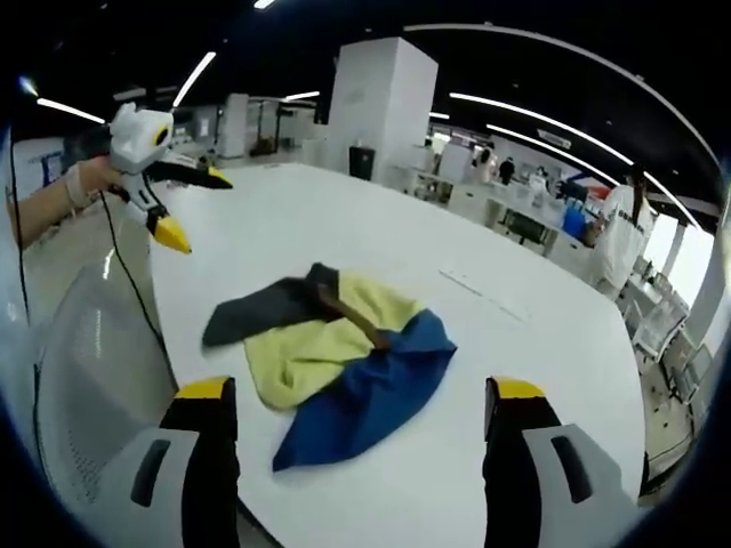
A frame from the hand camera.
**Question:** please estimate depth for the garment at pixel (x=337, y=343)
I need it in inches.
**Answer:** 12.3 in

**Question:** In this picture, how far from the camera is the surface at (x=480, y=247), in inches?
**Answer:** 30.6 in

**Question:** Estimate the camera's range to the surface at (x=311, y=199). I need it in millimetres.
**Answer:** 938 mm

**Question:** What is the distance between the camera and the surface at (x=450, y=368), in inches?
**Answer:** 13.0 in

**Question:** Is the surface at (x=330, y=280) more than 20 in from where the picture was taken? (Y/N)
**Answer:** N

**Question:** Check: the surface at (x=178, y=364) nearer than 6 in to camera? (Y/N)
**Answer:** N

